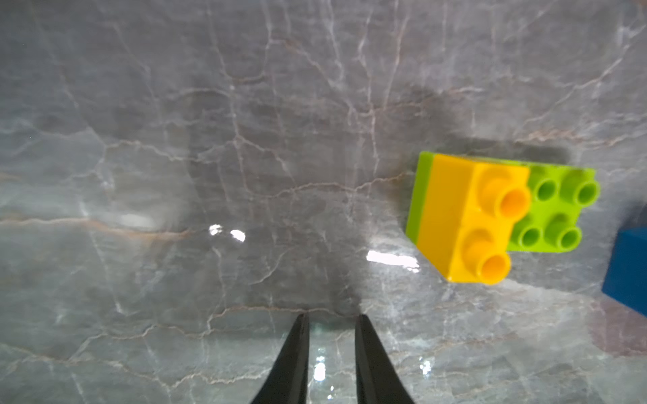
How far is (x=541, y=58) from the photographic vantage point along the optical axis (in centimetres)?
7.5

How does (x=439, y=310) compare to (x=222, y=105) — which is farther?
(x=439, y=310)

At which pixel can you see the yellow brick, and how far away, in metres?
[455,216], 0.062 metres

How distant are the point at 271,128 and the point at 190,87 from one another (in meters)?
0.025

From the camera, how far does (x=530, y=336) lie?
11.1cm

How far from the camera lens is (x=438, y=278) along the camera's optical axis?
0.312ft

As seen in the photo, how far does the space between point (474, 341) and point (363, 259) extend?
0.072 metres

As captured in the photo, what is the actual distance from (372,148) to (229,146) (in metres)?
0.047

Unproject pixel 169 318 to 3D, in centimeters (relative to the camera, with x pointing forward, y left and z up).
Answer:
(8.7, 6.2, -4.3)

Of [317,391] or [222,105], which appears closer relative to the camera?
[222,105]

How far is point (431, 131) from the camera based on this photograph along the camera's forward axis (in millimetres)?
78

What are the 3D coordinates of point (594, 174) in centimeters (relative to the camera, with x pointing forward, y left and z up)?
(8.9, -10.5, 1.0)

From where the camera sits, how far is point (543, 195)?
0.076 meters

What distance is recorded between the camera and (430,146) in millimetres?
79

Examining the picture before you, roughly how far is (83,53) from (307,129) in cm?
6.4

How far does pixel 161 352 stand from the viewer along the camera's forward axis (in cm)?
9.1

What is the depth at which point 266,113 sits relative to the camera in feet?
0.231

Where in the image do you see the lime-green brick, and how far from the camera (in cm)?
(552, 209), 7.7 cm
